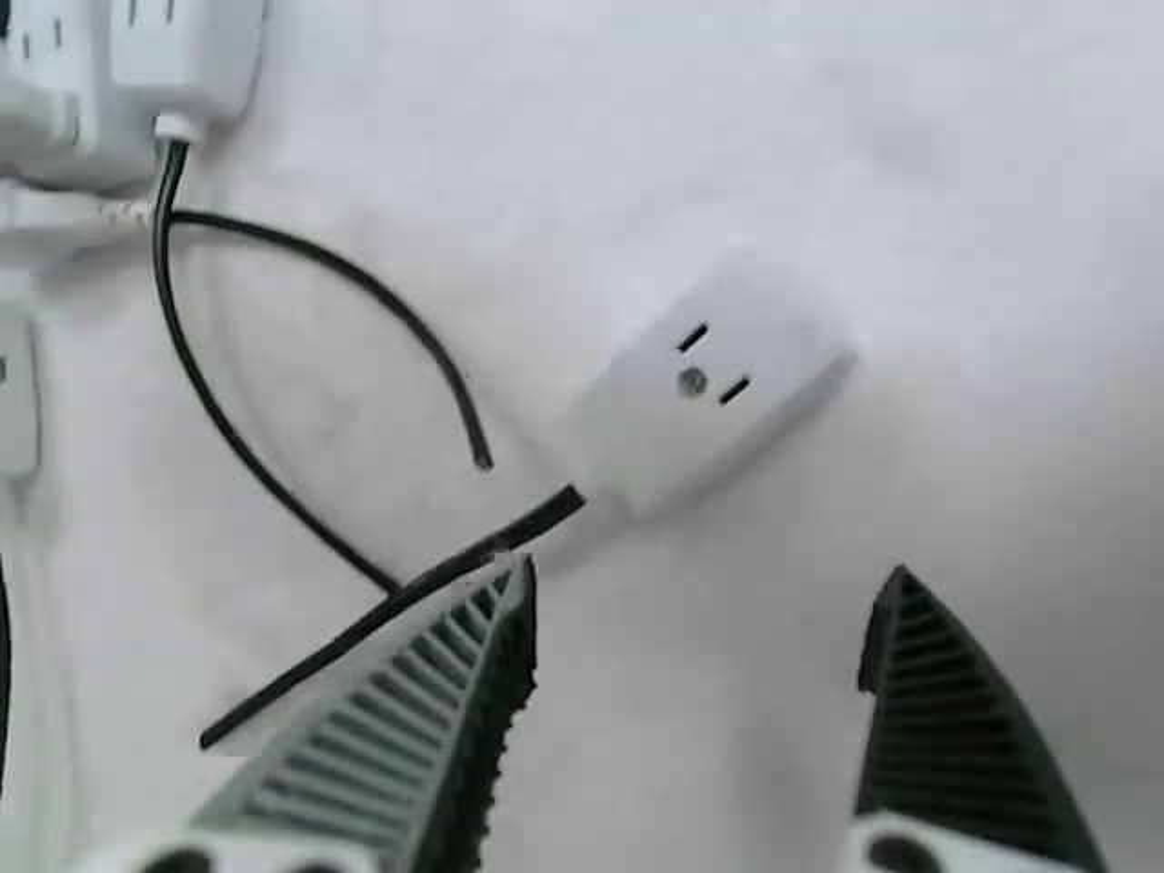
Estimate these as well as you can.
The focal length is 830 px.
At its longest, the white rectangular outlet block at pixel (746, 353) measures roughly 5.7 cm.
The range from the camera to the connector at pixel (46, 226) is 17.4 cm.
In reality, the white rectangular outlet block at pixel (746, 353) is 3.0 cm wide.
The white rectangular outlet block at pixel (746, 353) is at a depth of 14.7 cm.
